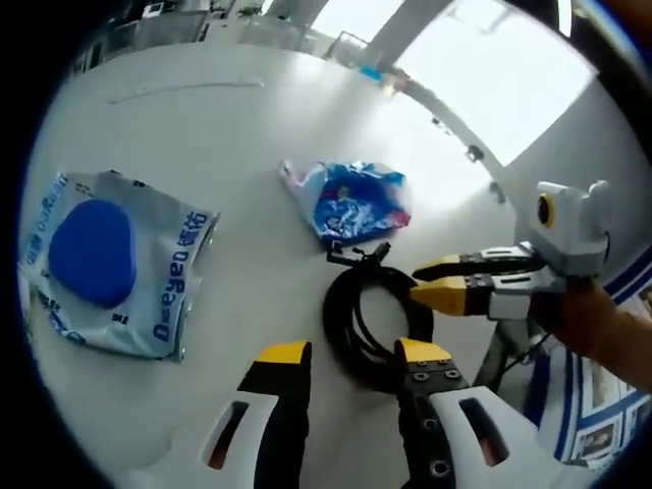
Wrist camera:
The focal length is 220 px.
Query: Along the camera's optical axis, how much farther is the point at (373, 82) than the point at (434, 303)? (Unit: meters) No need to be exact. Number only.
Result: 0.74
Query: Any idea how far the point at (454, 165) is from the point at (346, 328)? (Unit: meters) No need to be exact. Number only.
Result: 0.71
Query: Is the camera closer to the point at (454, 165) than to the point at (346, 328)?
Result: nope
Query: Estimate the camera's range to the point at (196, 99). (Unit: meters) No need to be exact. Number only.
Result: 0.19
Query: Which of these two is further from the camera: the point at (198, 222), the point at (505, 183)?
Result: point at (505, 183)
Query: Measure how far the point at (505, 183) and the point at (196, 99) are from each other. (Unit: meters) No need to be exact. Number only.
Result: 2.21
